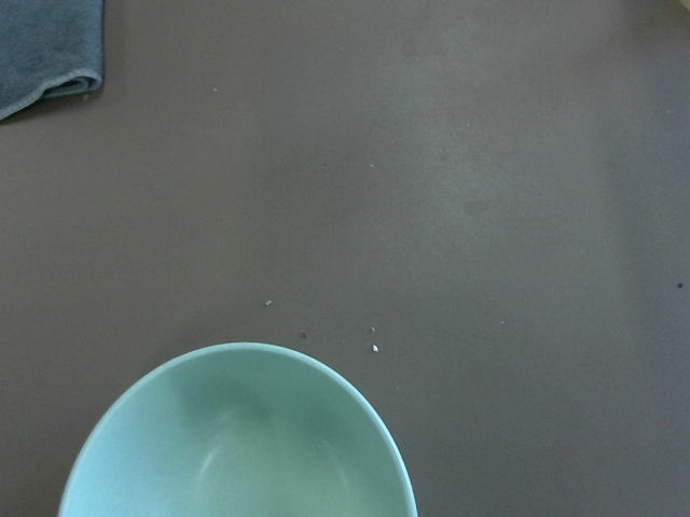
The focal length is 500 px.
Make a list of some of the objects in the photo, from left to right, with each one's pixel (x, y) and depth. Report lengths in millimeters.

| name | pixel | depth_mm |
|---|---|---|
| blue cloth | [49, 49] | 329 |
| light green bowl | [233, 430] | 240 |

